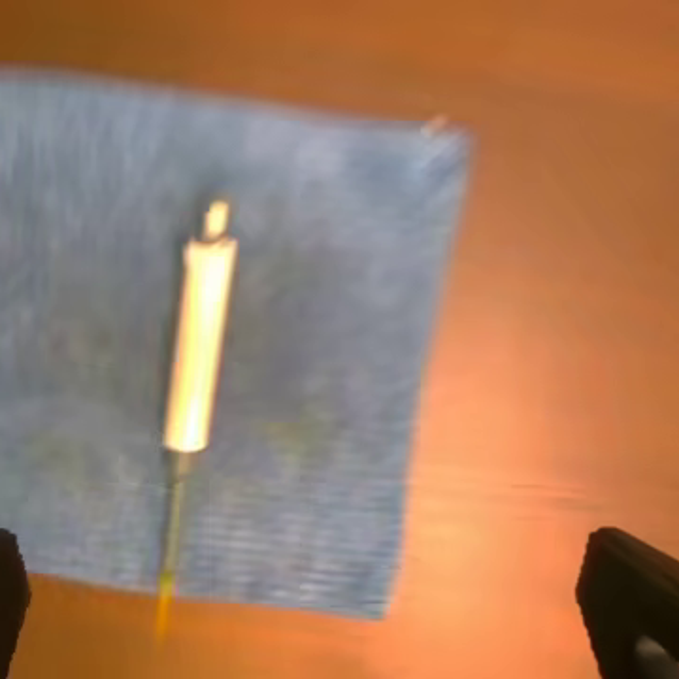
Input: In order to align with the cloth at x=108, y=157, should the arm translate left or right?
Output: left
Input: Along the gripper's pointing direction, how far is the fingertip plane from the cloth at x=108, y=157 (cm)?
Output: 30.7 centimeters
